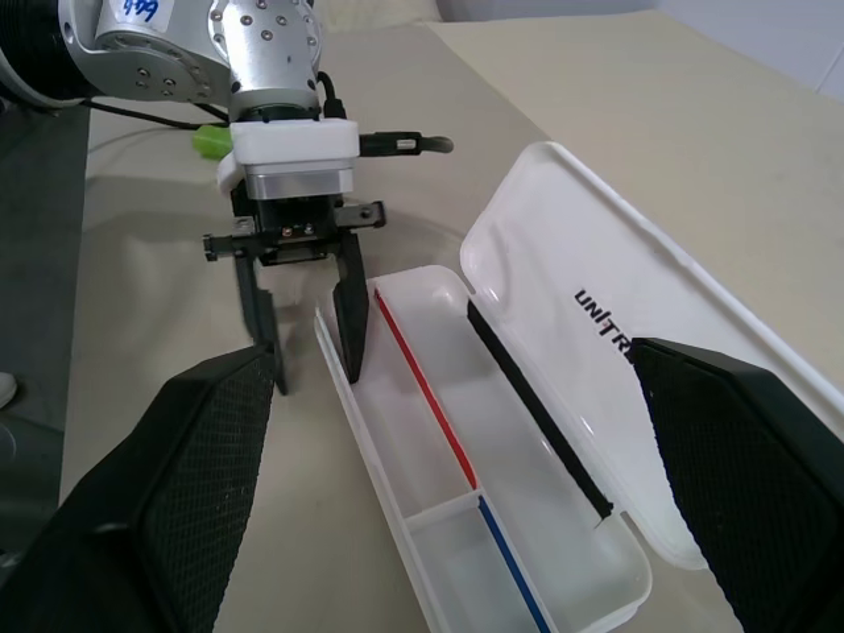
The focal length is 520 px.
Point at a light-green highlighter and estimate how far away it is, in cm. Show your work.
Position in the image: (212, 136)
Endpoints: (210, 159), (214, 126)
Apparent size = sqrt((214 - 210)**2 + (159 - 126)**2) = 33 px
Actual size ~ 2.6 cm
Depth = focal length * actual size / apparent size = 520 * 2.6 / 33 = 41.0 cm
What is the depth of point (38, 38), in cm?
24.7
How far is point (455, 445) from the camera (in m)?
0.245
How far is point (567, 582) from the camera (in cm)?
20.2
